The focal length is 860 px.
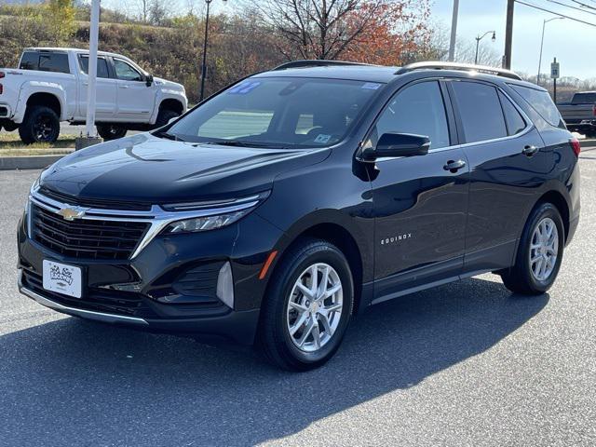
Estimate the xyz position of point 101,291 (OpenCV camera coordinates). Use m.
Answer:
(-1.00, 0.34, 4.35)

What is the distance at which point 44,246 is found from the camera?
15.2ft

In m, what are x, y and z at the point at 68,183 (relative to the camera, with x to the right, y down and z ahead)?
(-1.22, -0.21, 4.58)

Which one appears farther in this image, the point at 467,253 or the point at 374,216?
the point at 467,253

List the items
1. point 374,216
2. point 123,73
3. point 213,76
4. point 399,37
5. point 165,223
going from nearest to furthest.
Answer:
point 165,223 → point 374,216 → point 123,73 → point 399,37 → point 213,76

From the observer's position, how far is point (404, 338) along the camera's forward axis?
561cm

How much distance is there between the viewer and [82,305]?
4410 mm

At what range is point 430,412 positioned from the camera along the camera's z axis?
4328 millimetres

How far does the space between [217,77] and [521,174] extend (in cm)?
5289

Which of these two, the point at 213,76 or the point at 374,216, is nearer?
the point at 374,216

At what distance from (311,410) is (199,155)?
1.61m

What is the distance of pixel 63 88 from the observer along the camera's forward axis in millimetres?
18109

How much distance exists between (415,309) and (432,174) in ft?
4.19

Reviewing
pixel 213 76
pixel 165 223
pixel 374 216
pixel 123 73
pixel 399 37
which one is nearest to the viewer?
pixel 165 223

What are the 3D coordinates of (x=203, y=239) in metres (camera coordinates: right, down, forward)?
(-0.47, 0.08, 4.24)

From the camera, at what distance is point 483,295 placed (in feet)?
22.8

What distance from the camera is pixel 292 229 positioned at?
4523 millimetres

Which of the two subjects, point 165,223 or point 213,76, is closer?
point 165,223

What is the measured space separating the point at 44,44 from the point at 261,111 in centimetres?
5786

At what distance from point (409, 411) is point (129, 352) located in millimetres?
1676

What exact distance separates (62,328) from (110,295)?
1192mm

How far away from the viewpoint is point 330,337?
4938mm

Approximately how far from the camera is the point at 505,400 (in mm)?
4531
